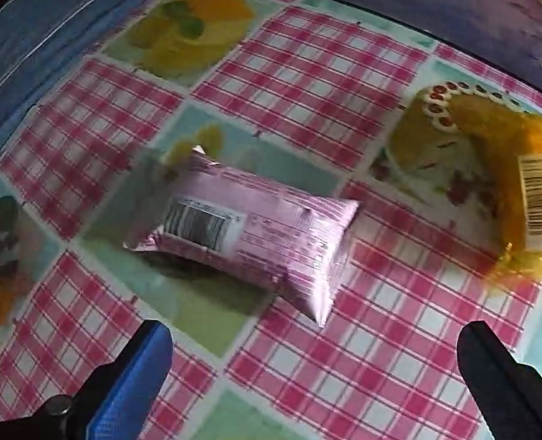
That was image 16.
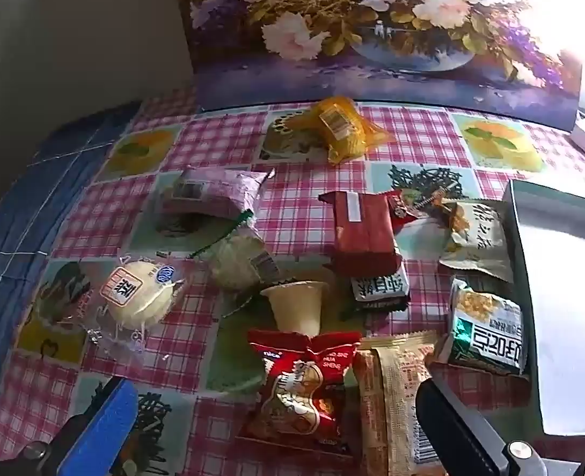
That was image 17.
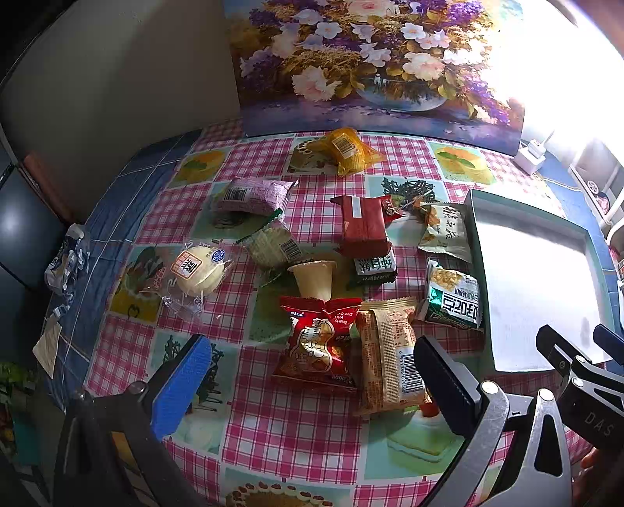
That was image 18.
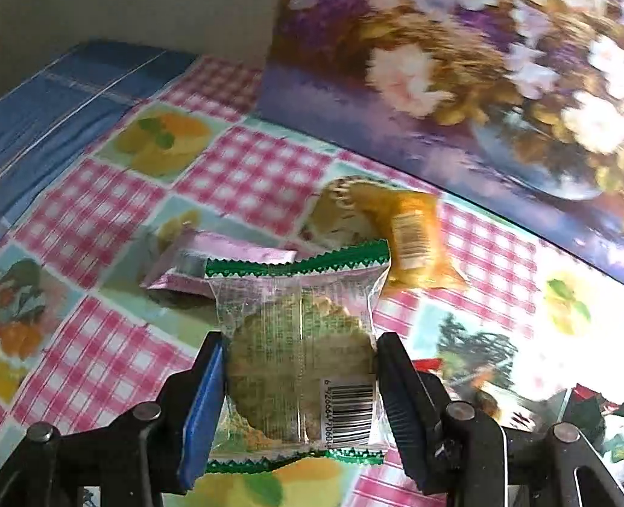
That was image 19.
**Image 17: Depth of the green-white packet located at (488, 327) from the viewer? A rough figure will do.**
around 188 mm

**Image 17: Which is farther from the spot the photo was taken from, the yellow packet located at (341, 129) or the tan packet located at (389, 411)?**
the yellow packet

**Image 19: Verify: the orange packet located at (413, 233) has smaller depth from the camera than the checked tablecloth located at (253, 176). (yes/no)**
yes

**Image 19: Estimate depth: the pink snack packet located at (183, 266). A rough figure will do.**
around 251 mm

